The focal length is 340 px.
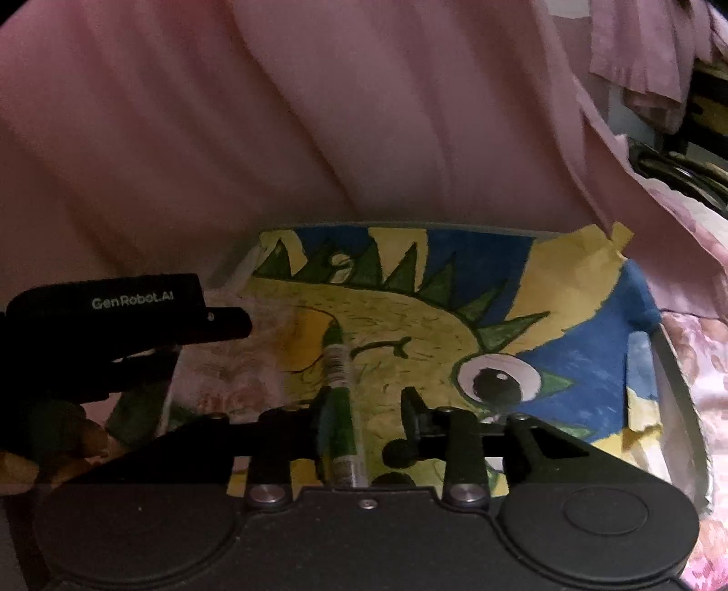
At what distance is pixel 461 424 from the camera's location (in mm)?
89

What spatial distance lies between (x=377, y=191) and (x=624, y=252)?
9.62 inches

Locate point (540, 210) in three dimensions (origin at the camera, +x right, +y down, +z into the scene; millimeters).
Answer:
(170, -102, 293)

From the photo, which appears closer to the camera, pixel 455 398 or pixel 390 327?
pixel 455 398

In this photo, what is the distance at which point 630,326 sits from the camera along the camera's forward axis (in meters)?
0.190

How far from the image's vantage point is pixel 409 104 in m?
0.258

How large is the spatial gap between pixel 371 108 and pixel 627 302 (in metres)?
0.260

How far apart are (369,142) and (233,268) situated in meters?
0.175

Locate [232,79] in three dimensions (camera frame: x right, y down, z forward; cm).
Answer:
(-13.2, -22.9, 25.5)

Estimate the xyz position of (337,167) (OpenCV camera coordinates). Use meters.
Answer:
(-0.028, -0.138, 0.300)

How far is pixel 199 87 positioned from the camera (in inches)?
9.84

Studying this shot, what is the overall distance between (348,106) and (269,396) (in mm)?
238

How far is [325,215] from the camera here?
1.131ft

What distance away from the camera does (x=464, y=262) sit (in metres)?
0.285

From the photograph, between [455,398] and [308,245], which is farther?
[308,245]

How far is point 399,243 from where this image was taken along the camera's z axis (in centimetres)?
30.4

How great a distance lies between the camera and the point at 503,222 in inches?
12.50

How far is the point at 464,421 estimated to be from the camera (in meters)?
0.091

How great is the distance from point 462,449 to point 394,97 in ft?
0.924

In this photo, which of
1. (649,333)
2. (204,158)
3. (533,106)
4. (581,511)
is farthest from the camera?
(204,158)

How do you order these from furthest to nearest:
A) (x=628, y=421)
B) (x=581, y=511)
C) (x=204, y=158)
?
1. (x=204, y=158)
2. (x=628, y=421)
3. (x=581, y=511)

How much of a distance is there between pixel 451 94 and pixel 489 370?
24.1 cm
